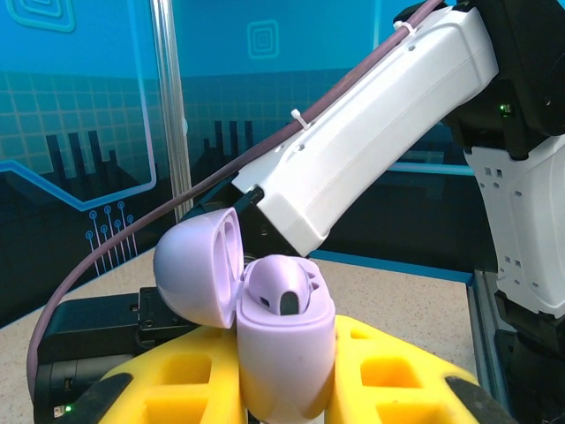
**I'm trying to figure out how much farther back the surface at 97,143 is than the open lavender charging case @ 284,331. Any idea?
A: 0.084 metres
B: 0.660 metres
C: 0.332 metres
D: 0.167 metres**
B

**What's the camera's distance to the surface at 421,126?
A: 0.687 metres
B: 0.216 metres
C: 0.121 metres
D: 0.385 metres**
B

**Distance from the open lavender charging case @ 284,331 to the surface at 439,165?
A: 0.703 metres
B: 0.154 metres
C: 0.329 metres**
A

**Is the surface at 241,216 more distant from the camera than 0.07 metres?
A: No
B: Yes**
B

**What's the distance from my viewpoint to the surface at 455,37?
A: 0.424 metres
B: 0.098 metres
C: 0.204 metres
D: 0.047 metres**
C

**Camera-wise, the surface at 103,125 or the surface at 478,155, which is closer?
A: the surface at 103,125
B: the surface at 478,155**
B

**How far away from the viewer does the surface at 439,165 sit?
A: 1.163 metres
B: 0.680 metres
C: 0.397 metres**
B

